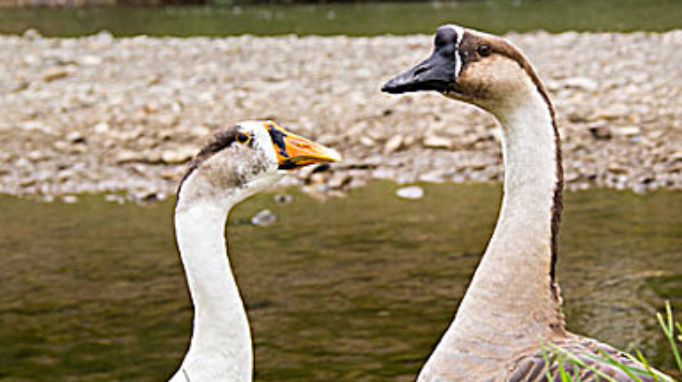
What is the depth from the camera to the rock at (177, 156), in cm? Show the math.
Opposite edges: (160, 156), (199, 150)
Real span across the view: about 39.5 cm
Span in pixels = sqrt((199 - 160)^2 + (156 - 150)^2) = 39 px
Focal length: about 1250 px
Distance = focal length * real span / span in pixels = 1250 * 39.5 / 39 = 1266.0 cm
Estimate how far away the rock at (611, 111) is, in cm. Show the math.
Opposite edges: (593, 114), (630, 111)
Real span across the view: about 38.2 cm
Span in pixels = sqrt((630 - 593)^2 + (114 - 111)^2) = 37 px
Distance = focal length * real span / span in pixels = 1250 * 38.2 / 37 = 1290.5 cm
